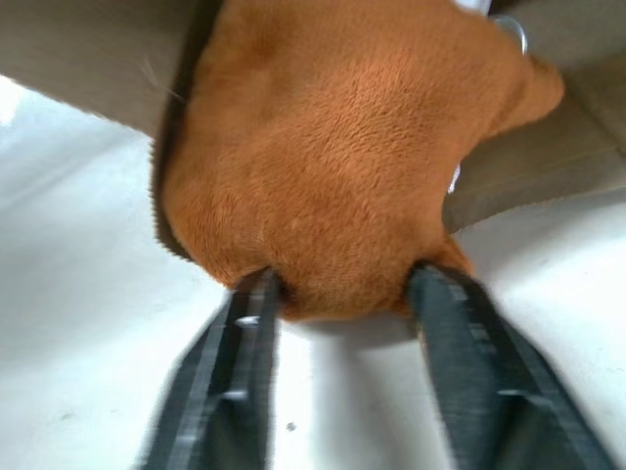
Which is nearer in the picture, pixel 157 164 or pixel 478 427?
pixel 478 427

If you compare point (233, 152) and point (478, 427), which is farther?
point (233, 152)

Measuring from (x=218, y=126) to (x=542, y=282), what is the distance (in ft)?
0.323

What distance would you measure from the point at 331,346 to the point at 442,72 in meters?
0.078

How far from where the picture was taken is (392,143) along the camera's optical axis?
0.088m

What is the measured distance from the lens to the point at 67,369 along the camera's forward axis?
0.441ft

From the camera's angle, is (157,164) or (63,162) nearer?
(157,164)

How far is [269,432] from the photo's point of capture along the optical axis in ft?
0.239

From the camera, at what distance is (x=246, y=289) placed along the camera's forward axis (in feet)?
0.273

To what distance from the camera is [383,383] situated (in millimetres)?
103

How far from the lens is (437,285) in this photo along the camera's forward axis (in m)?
0.081

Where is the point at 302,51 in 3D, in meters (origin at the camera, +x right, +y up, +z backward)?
(-0.001, 0.045, -0.095)

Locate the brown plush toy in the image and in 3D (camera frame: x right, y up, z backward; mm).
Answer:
(323, 166), at (3, 16, -90)

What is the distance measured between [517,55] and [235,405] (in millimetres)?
109

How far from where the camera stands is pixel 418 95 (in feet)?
0.286

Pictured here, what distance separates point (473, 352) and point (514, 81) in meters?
0.074

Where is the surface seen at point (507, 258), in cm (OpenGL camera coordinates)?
(5.8, -0.7, -11.3)

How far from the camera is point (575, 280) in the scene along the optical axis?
105mm
